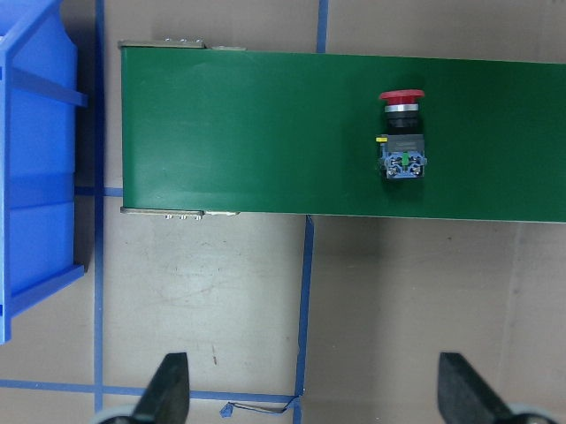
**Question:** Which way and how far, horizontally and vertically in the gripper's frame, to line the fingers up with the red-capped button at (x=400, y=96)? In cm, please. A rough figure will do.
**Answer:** 9 cm to the right, 14 cm up

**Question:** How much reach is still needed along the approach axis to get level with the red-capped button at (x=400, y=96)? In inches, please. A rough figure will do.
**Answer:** 9 in

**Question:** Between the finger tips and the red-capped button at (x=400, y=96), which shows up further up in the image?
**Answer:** the red-capped button at (x=400, y=96)

